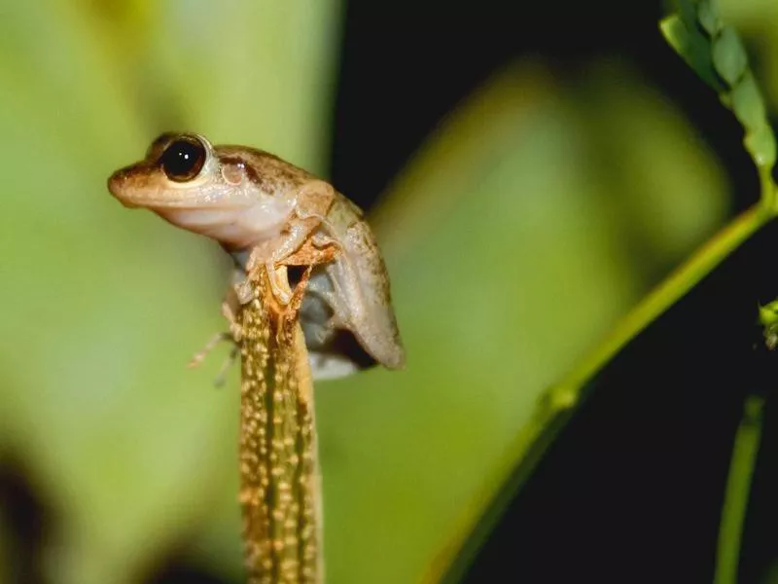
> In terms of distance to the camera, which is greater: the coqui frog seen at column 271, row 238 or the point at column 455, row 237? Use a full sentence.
Of the pair the coqui frog seen at column 271, row 238 and the point at column 455, row 237, the one farther out is the point at column 455, row 237.
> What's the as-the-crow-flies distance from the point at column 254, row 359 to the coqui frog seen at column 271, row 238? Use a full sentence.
A straight line from the point at column 254, row 359 to the coqui frog seen at column 271, row 238 would be 1.2 cm long.
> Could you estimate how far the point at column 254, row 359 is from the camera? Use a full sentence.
From the viewpoint of this photo, the point at column 254, row 359 is 13.3 cm away.
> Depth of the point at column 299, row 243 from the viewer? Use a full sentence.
The camera sees the point at column 299, row 243 at a depth of 13.4 cm.
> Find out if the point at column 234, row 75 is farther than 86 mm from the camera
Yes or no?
Yes
